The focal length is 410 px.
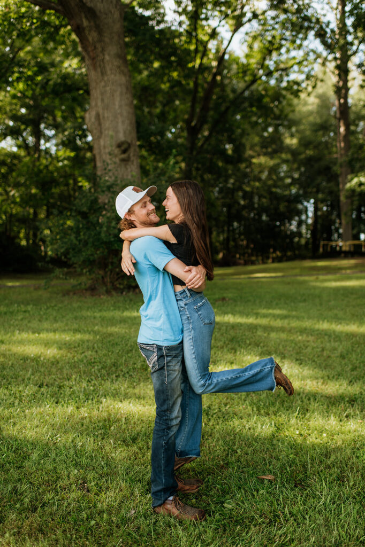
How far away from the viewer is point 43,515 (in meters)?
2.35

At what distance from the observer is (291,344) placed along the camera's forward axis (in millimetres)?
5836

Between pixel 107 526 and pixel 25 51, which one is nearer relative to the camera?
pixel 107 526

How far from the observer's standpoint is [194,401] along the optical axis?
2.65 m

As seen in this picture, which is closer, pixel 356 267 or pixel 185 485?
pixel 185 485

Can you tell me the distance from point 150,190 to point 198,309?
0.79 meters

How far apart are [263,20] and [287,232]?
78.3 ft

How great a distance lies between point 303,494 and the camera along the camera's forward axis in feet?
8.26

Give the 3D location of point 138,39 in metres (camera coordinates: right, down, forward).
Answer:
(-1.63, -8.67, 15.15)

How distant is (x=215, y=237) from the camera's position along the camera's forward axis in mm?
37500

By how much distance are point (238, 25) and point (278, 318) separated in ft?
47.3

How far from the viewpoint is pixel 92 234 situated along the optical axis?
9961mm

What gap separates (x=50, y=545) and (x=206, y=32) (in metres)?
19.6

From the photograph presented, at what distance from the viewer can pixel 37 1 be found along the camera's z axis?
10.3 meters

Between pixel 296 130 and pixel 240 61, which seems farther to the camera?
pixel 296 130

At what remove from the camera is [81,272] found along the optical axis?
1087cm

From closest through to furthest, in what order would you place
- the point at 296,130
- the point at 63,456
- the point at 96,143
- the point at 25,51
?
the point at 63,456 < the point at 96,143 < the point at 25,51 < the point at 296,130

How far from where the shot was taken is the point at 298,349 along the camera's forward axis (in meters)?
5.59

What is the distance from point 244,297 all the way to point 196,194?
8335mm

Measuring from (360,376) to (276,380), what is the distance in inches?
97.1

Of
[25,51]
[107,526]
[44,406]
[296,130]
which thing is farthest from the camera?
[296,130]

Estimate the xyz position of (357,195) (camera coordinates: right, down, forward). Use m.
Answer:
(7.87, -3.51, 18.44)

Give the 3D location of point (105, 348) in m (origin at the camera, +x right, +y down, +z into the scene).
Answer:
(-1.06, 1.03, 5.62)
